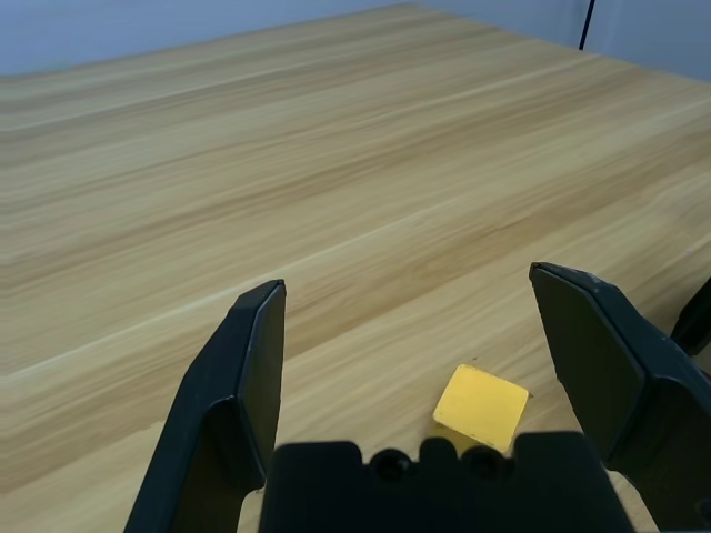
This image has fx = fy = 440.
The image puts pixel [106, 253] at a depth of 35 centimeters.
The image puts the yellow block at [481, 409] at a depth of 22 centimeters.
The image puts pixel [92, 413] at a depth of 25 centimeters.
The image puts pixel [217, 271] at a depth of 34 centimeters.
